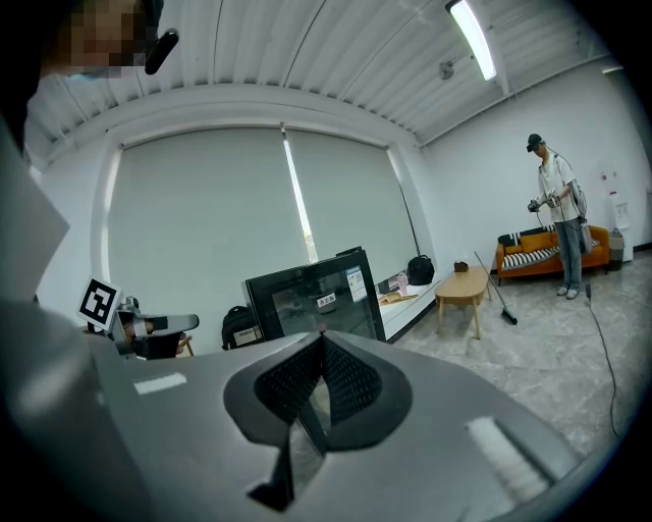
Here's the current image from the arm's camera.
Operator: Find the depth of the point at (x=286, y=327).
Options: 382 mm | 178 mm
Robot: 382 mm
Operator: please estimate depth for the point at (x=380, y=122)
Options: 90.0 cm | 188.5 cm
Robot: 188.5 cm
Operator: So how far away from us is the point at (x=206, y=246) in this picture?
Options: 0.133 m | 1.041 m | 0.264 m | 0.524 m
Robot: 1.041 m
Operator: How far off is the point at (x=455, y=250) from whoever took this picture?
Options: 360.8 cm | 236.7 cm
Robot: 236.7 cm
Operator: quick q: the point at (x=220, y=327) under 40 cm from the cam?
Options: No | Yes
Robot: No
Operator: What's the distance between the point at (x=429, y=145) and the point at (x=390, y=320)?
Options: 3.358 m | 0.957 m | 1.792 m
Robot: 3.358 m
